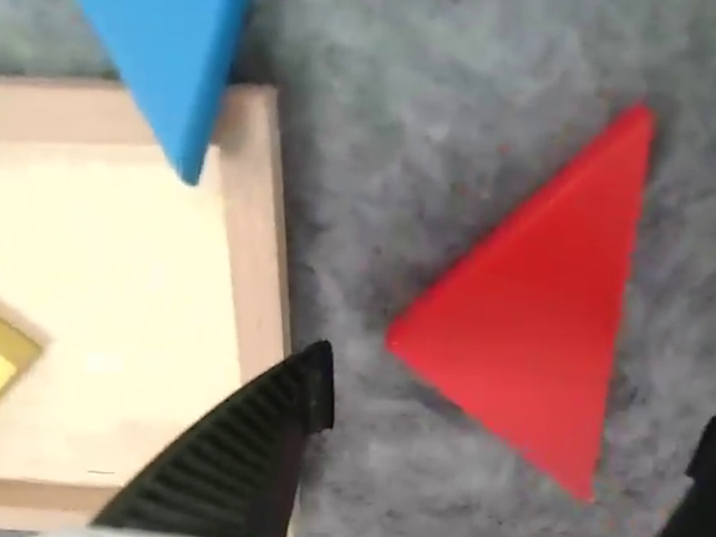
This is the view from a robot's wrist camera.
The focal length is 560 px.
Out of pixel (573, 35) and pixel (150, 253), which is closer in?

pixel (573, 35)

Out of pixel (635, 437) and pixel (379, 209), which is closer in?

pixel (379, 209)

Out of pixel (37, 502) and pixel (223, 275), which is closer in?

pixel (223, 275)

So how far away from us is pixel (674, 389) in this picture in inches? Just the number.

5.4

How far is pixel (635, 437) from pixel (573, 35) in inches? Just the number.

4.0

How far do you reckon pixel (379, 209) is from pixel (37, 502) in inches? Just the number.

5.0

